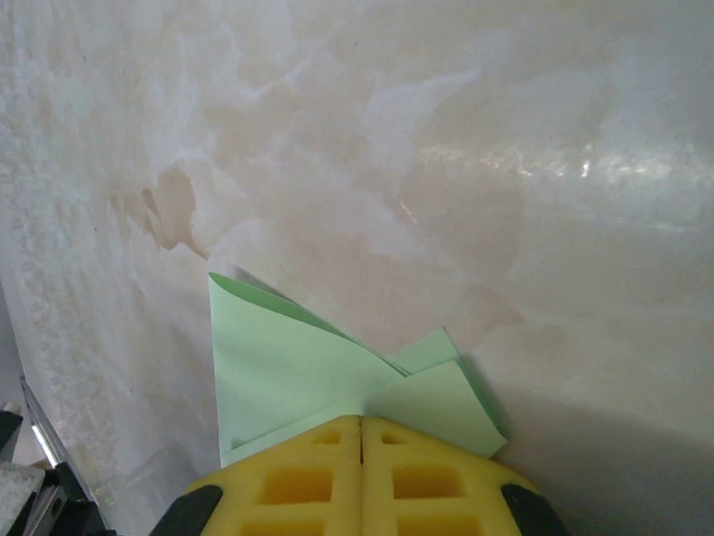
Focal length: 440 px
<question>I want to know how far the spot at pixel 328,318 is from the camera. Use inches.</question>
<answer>3.8 inches</answer>
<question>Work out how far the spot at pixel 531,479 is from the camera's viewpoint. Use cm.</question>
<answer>6.9 centimetres</answer>
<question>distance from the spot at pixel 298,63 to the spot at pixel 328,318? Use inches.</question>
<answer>2.0 inches</answer>
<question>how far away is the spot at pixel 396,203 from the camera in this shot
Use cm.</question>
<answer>7.5 centimetres</answer>
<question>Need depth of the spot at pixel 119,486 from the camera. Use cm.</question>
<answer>29.7 centimetres</answer>
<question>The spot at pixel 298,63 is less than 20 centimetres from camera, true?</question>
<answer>yes</answer>
